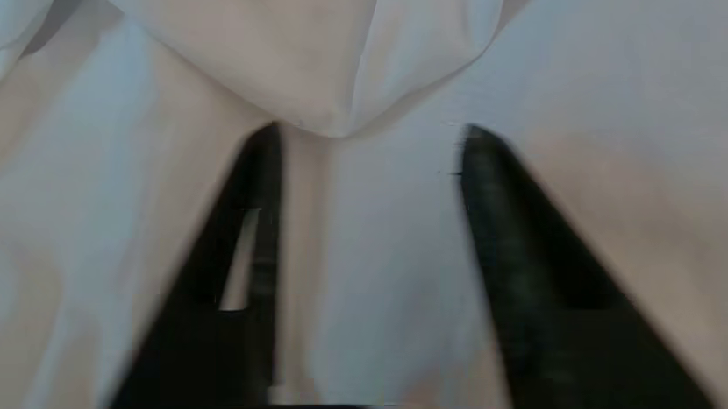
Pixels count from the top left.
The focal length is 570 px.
the spot at pixel x=381, y=295 depth from viewpoint - 14.6 cm
the spot at pixel x=444, y=321 depth value - 13.6 cm
which farther the spot at pixel x=169, y=251 or the spot at pixel x=506, y=147 - the spot at pixel x=169, y=251
depth at the spot at pixel x=314, y=223 - 16.7 cm
the spot at pixel x=709, y=299 range from camera - 13.0 cm
depth of the spot at pixel x=610, y=186 - 13.2 cm
